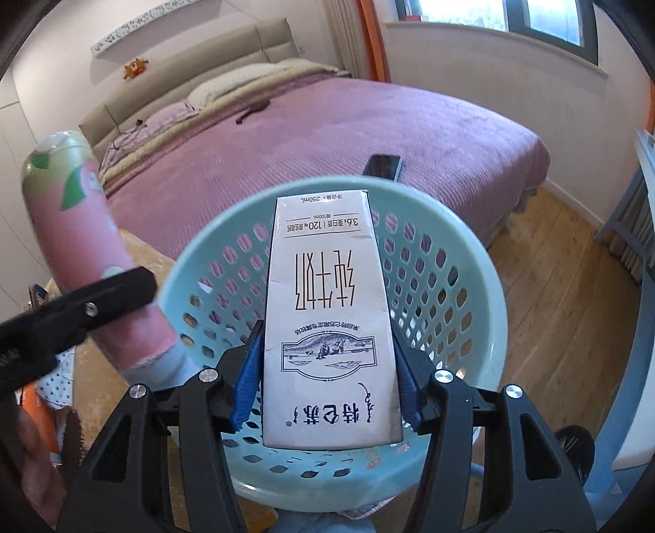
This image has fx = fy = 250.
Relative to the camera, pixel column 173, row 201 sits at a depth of 0.69 meters.
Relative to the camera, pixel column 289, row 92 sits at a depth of 1.27 meters.
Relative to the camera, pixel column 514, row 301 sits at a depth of 0.79 meters.
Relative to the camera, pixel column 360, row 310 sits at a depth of 0.10 meters.
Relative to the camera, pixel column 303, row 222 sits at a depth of 0.13 meters.
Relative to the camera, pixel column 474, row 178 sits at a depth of 0.49 meters.
